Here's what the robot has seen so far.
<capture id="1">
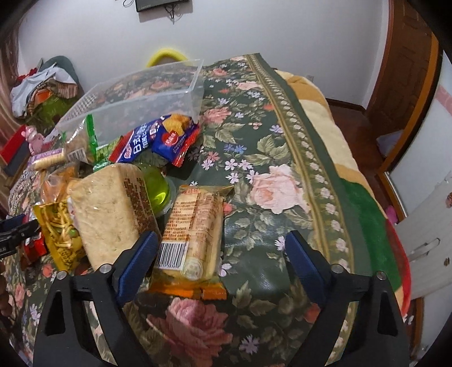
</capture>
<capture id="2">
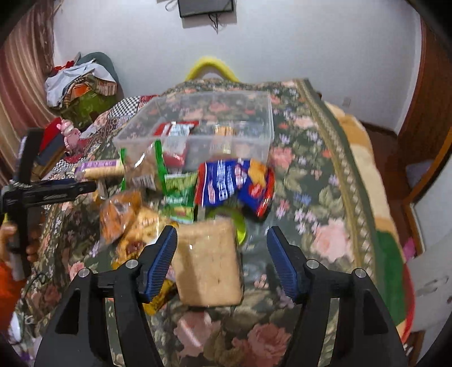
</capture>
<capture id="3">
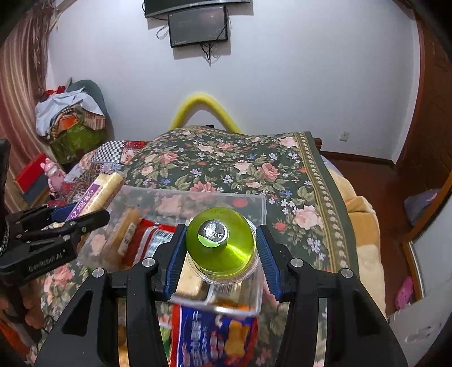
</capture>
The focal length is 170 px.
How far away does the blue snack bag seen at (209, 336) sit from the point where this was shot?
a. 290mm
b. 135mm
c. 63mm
b.
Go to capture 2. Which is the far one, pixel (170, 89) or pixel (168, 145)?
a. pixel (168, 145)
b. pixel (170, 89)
b.
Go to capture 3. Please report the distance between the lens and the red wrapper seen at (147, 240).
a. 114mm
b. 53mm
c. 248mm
c.
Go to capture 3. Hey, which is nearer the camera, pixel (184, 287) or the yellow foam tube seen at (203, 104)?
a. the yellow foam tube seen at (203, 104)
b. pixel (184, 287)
b.
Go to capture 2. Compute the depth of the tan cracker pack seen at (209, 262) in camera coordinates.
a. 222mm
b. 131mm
b.
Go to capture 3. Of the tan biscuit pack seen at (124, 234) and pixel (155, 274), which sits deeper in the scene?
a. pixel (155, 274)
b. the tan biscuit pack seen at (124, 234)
b.
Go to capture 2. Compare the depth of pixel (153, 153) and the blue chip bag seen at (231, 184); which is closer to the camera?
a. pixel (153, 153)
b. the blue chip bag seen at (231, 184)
b.
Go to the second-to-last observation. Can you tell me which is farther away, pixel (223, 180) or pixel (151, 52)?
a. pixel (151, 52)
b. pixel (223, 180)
a.
